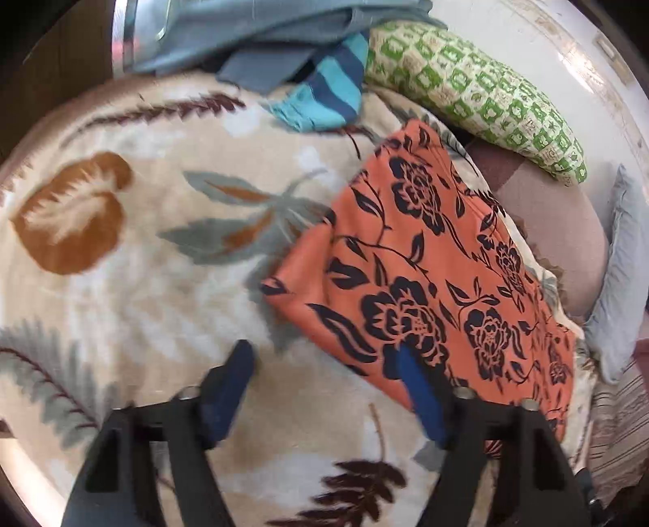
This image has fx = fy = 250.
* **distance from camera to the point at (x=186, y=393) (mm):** 71
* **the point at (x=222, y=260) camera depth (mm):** 149
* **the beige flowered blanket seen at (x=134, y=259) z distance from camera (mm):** 124
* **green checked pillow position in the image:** (x=479, y=93)
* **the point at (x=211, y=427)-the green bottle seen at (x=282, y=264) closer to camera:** no green bottle in this image
